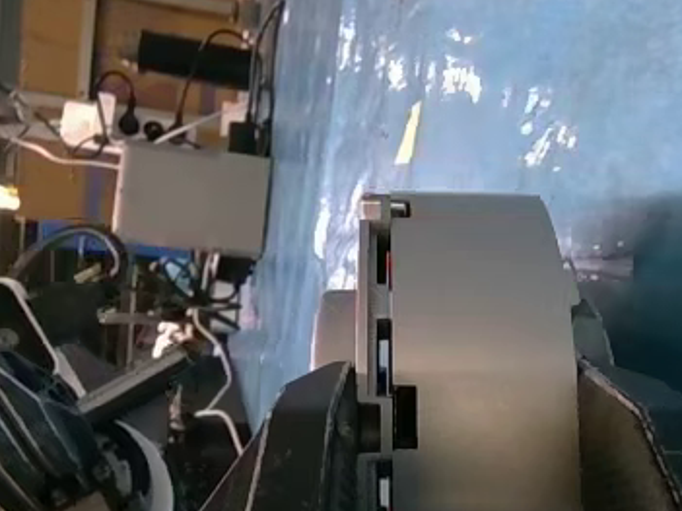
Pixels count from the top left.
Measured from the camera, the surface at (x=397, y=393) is 0.090 meters away.
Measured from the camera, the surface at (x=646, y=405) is 0.075 meters away.
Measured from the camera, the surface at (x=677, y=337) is 0.123 meters away.
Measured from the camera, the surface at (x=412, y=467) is 0.087 meters away.
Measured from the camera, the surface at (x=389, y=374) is 0.092 meters away.
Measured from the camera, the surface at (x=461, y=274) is 0.098 meters away.
